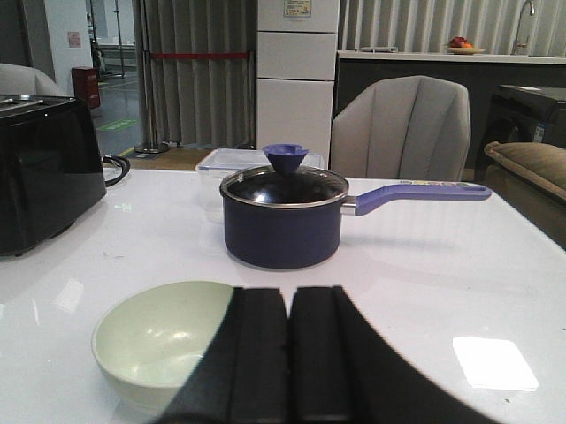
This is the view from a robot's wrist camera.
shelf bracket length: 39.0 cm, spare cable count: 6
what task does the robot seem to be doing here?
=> It seems to be a tabletop kitchen manipulation task, though the exact goal isn't clear.
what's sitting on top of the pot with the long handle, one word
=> Lid
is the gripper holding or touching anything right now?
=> It doesn't appear to be holding anything.
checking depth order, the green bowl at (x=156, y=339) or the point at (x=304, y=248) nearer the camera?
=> the green bowl at (x=156, y=339)
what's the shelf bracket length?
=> 39.0 cm
